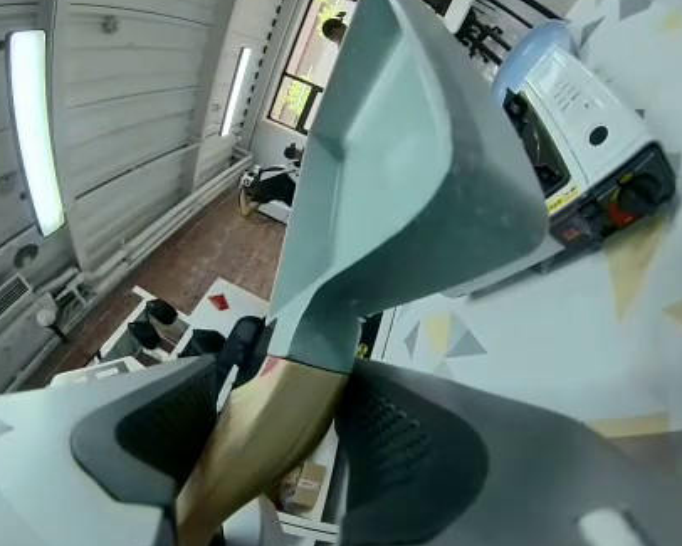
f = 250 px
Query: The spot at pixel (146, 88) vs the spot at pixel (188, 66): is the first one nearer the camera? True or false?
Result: True
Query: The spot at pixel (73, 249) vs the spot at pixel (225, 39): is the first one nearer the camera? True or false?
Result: True
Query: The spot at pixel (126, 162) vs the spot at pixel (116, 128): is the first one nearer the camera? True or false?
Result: False
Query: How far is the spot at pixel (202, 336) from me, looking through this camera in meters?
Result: 1.62 m
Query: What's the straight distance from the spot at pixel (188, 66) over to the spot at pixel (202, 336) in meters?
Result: 2.72 m
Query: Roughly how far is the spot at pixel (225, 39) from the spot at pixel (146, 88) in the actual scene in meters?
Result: 1.06 m
